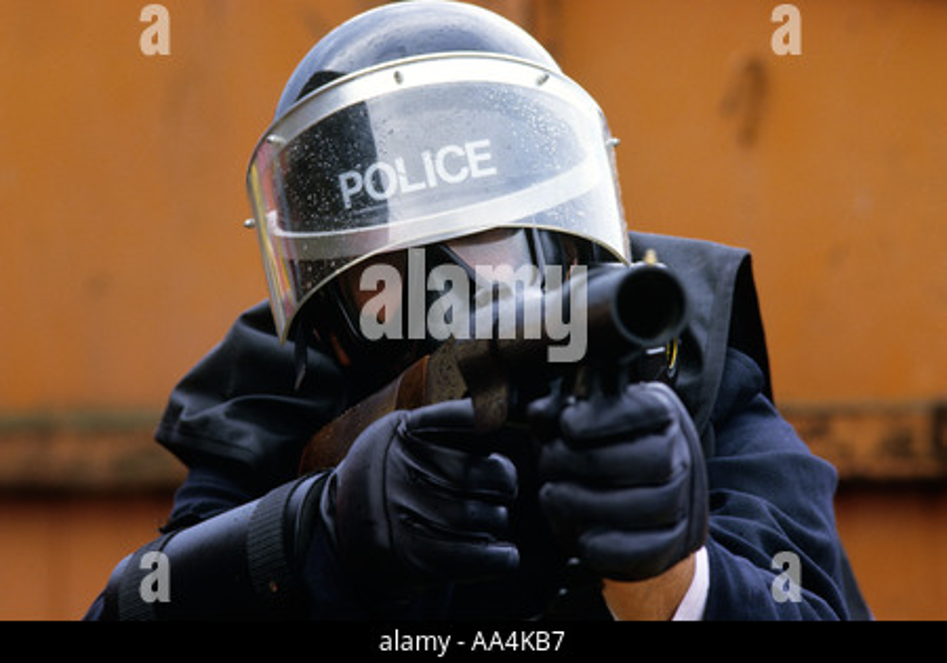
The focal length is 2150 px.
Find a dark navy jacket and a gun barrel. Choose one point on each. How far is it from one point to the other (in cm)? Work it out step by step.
Dark navy jacket: at (712, 379), depth ≈ 171.2 cm
Gun barrel: at (634, 310), depth ≈ 131.4 cm
Offset in the image plane ≈ 10.5 cm
Depth offset = 171.2 - 131.4 = 39.8 cm
Straight-line distance = √(offset in the image plane² + depth offset²) = √(10.5² + 39.8²) = 41.2 cm
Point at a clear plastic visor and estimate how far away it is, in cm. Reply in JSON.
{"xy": [426, 169], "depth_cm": 166.3}
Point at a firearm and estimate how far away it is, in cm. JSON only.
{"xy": [527, 363], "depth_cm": 138.2}
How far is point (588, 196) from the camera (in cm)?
170.1
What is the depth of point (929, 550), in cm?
217.8
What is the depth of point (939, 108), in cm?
216.6
